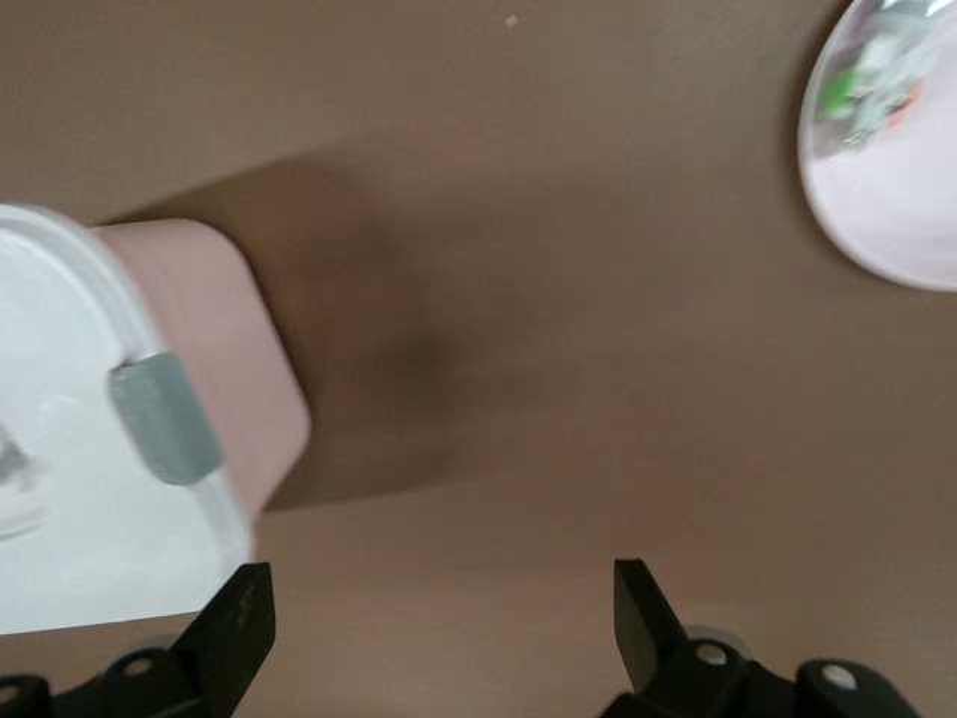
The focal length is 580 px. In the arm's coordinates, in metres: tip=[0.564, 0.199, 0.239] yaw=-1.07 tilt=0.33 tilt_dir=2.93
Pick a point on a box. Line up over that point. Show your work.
Box: at (90, 449)
Spot straight below the gripper: (541, 323)
Gap right in the image ≈ -0.211 m
Gap up in the image ≈ -0.032 m
Image right, in the arm's axes = (cos(yaw), sin(yaw)) = (cos(-1.07), sin(-1.07)) = (0.480, -0.877)
Image up, in the arm's axes = (-sin(yaw), cos(yaw)) = (0.877, 0.480)
Move = gap right × image right + gap up × image up = -0.211 × (0.480, -0.877) + (-0.032) × (0.877, 0.480) = (-0.129, 0.170) m
Goal = tip + move = (0.564, 0.199) + (-0.129, 0.170) = (0.435, 0.369) m
Distance to move = √((-0.129)² + 0.170²) = 0.213 m
Already lined up (within 0.02 m)? 0.213 ≥ 0.02, so no
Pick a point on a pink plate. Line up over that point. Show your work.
Pink plate: at (897, 196)
Spot straight below the gripper: (541, 323)
Gap right in the image ≈ 0.196 m
Gap up in the image ≈ 0.084 m
Image right, in the arm's axes = (cos(yaw), sin(yaw)) = (cos(-1.07), sin(-1.07)) = (0.480, -0.877)
Image up, in the arm's axes = (-sin(yaw), cos(yaw)) = (0.877, 0.480)
Move = gap right × image right + gap up × image up = 0.196 × (0.480, -0.877) + 0.084 × (0.877, 0.480) = (0.168, -0.132) m
Goal = tip + move = (0.564, 0.199) + (0.168, -0.132) = (0.732, 0.067) m
Distance to move = √(0.168² + (-0.132)²) = 0.214 m
Already lined up (within 0.02 m)? 0.214 ≥ 0.02, so no
